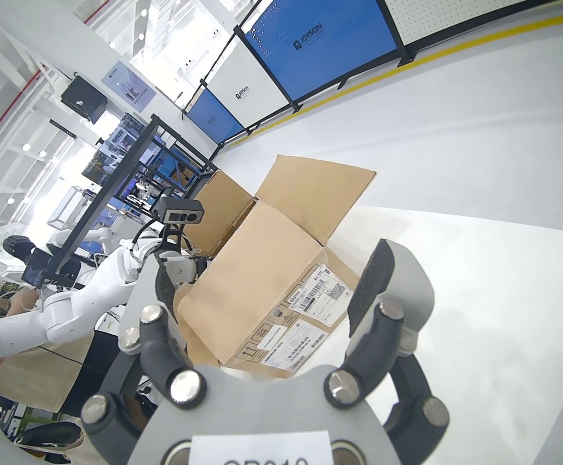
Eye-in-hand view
### Which sits in front relative to the camera, the surface at (420, 357) or the surface at (142, 109)?
The surface at (420, 357)

### quick q: the surface at (215, 230) under 30cm from the cam? Write 1 for yes and 0 for no.
0

### Which is farther out, the surface at (72, 94) or the surface at (473, 405)?
The surface at (72, 94)

### how far away is the surface at (139, 344) from the camera in this shot
Use centimeters.
7.7cm

### Could you estimate how far the surface at (398, 132) is from the camera, in centimeters?
139.3cm

